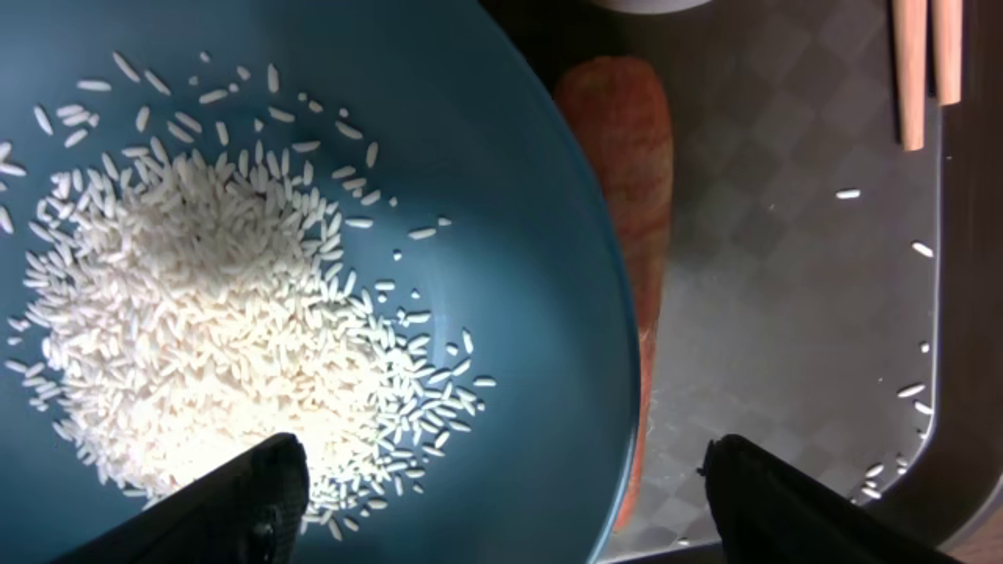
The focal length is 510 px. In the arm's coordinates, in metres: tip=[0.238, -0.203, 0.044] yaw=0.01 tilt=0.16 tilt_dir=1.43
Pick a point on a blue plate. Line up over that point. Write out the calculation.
Blue plate: at (409, 61)
Going straight down, the gripper lands at: (497, 366)
Error right in the picture ~ -0.019 m
Error up in the picture ~ 0.073 m
Picture right, in the arm's axes = (cos(yaw), sin(yaw)) = (cos(0.01), sin(0.01)) = (1.000, 0.010)
Picture up, in the arm's axes = (-sin(yaw), cos(yaw)) = (-0.010, 1.000)
Move = error right * picture right + error up * picture up = -0.019 * (1.000, 0.010) + 0.073 * (-0.010, 1.000) = (-0.020, 0.073) m
New position = tip + move = (0.238, -0.203) + (-0.020, 0.073) = (0.218, -0.130) m
Distance to move = sqrt((-0.020)**2 + 0.073**2) = 0.076 m
Lined up before moving (within 0.02 m)? 0.076 >= 0.02, so no
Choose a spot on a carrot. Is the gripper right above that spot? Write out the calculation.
Carrot: at (607, 93)
Going straight down, the gripper lands at: (497, 366)
Error right in the picture ~ 0.022 m
Error up in the picture ~ 0.067 m
Picture right, in the arm's axes = (cos(yaw), sin(yaw)) = (cos(0.01), sin(0.01)) = (1.000, 0.010)
Picture up, in the arm's axes = (-sin(yaw), cos(yaw)) = (-0.010, 1.000)
Move = error right * picture right + error up * picture up = 0.022 * (1.000, 0.010) + 0.067 * (-0.010, 1.000) = (0.021, 0.067) m
New position = tip + move = (0.238, -0.203) + (0.021, 0.067) = (0.259, -0.136) m
Distance to move = sqrt(0.021**2 + 0.067**2) = 0.070 m
Lined up (within 0.02 m)? 0.070 >= 0.02, so no
